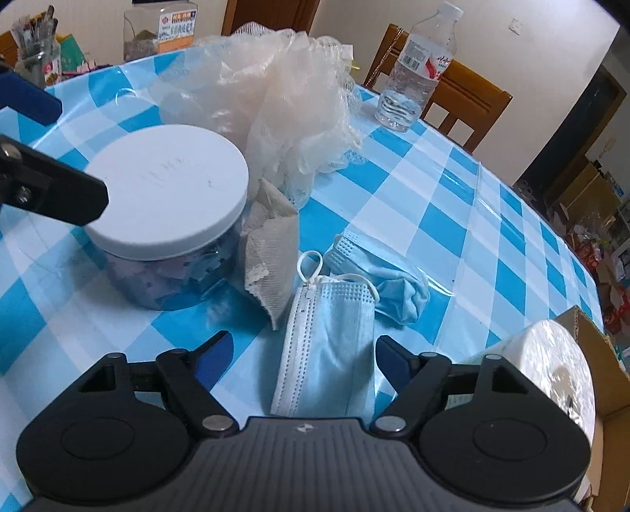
Is the spot at (x=354, y=43) or is the spot at (x=439, y=217) the farther one from the camera?
Answer:
the spot at (x=354, y=43)
Assess if the spot at (x=333, y=33) is at a larger distance from the camera than the spot at (x=249, y=310). Write 1 for yes and 0 for no.
Answer:
1
The spot at (x=141, y=386) and the spot at (x=273, y=380): which of them is farther from the lens?
Answer:
the spot at (x=273, y=380)
Distance of the spot at (x=101, y=66) from the lens?
Answer:
11.5 inches
How far do you reckon the spot at (x=354, y=43) is from the spot at (x=439, y=217)?
Answer:
75.2 inches
Report the point-to-point distance between the spot at (x=101, y=66) and the spot at (x=333, y=33).
Answer:
73.5 inches
